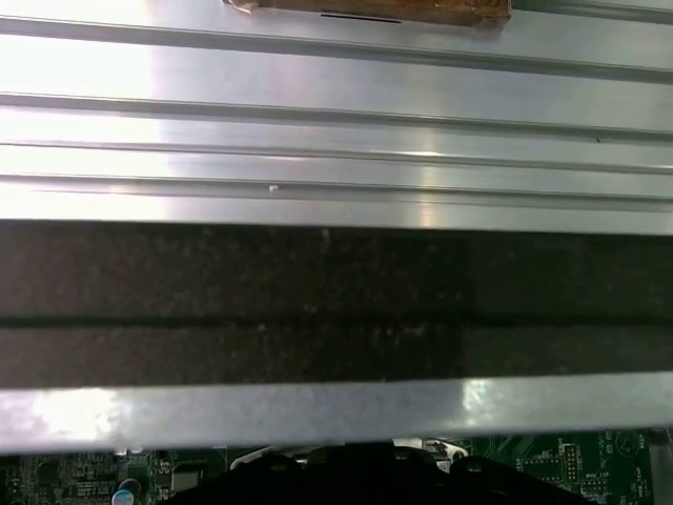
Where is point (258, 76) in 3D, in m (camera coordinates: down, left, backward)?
(-0.097, 0.041, -0.222)

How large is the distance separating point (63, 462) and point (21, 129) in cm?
16.1

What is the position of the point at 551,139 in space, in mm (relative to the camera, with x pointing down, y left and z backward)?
(-71, -128, -245)

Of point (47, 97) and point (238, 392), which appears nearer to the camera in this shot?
point (238, 392)

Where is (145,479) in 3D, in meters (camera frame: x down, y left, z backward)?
(0.090, 0.077, -0.167)

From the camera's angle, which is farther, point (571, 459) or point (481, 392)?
point (571, 459)

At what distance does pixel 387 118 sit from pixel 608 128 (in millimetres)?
137

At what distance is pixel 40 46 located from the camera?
208 millimetres

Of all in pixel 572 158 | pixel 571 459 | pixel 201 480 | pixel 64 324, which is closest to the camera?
pixel 64 324

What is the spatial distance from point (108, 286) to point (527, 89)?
10.49 inches

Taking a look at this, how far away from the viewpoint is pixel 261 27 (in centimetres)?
22.2

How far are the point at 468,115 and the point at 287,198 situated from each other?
114mm

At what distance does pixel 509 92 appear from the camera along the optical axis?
9.48 inches

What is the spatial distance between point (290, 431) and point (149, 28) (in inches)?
9.55

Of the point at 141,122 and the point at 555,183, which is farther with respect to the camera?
the point at 555,183

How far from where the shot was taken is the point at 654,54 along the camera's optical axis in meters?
0.251

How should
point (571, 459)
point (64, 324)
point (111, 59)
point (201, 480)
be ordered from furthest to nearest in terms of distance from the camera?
1. point (111, 59)
2. point (571, 459)
3. point (201, 480)
4. point (64, 324)

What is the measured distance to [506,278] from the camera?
37mm

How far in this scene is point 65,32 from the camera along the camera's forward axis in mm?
210

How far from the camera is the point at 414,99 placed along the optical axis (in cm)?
23.4

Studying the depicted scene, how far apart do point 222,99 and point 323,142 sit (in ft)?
0.189

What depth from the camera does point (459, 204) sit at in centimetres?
24.1

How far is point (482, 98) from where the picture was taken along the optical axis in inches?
9.42
